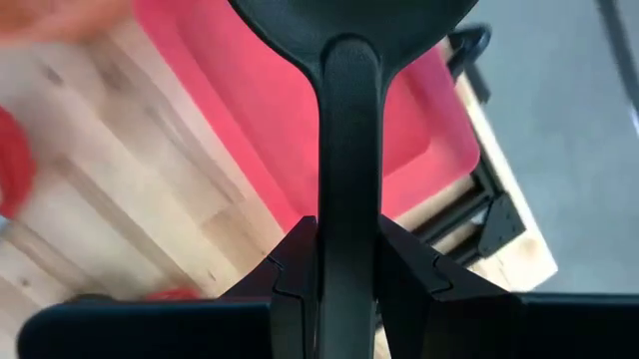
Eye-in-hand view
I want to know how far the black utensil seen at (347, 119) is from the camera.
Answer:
~82 millimeters
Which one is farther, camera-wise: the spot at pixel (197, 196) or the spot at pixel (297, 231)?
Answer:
the spot at pixel (197, 196)
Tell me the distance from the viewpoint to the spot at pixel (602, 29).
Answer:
~1183 millimeters
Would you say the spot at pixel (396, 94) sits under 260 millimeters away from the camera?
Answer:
no
